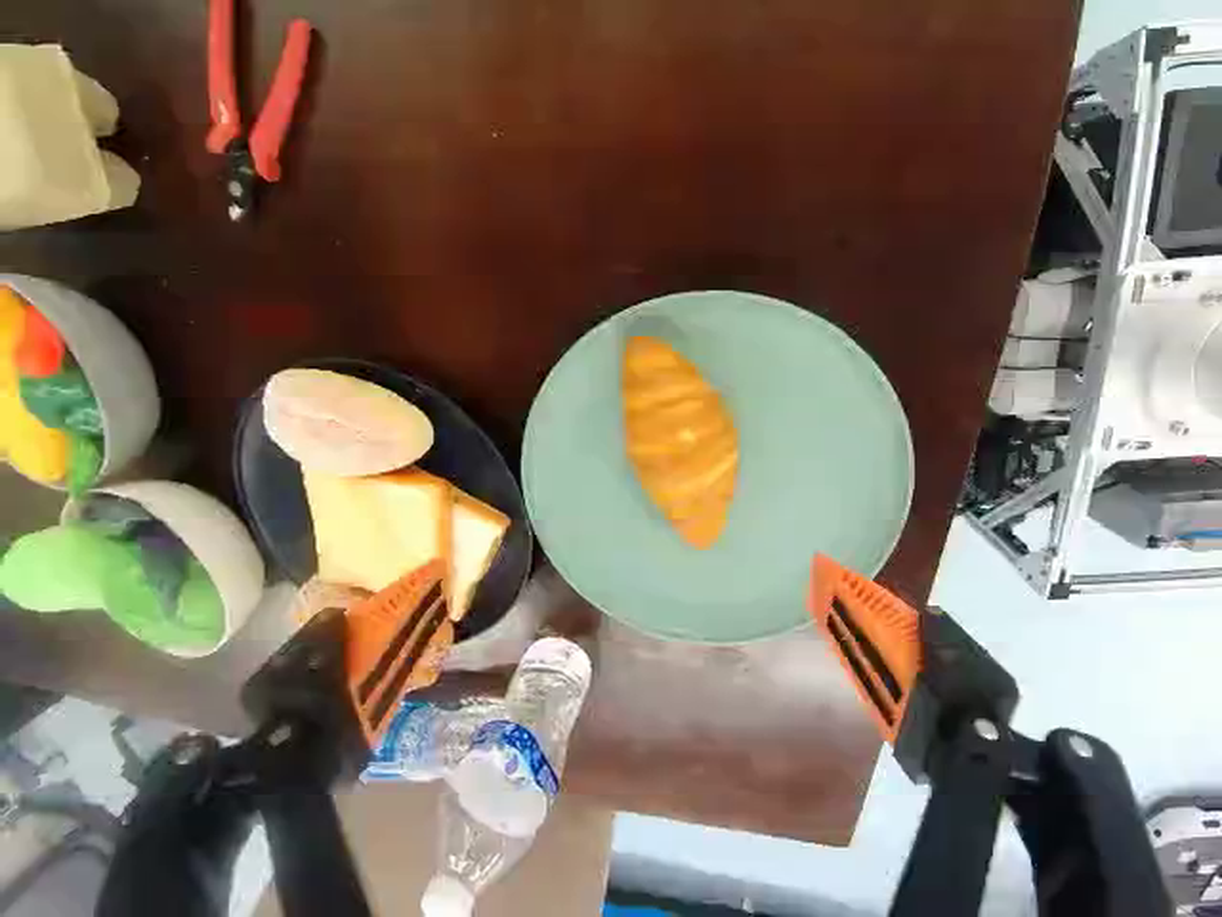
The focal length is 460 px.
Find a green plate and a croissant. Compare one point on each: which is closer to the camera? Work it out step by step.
Green plate: at (825, 444), depth ~ 29.1 cm
Croissant: at (680, 430), depth ~ 26.3 cm
Comparison: 26.3 < 29.1
Answer: croissant
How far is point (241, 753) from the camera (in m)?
0.102
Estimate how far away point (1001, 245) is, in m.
0.241
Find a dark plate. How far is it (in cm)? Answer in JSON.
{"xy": [464, 457], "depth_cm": 34.1}
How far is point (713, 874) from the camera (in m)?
1.751
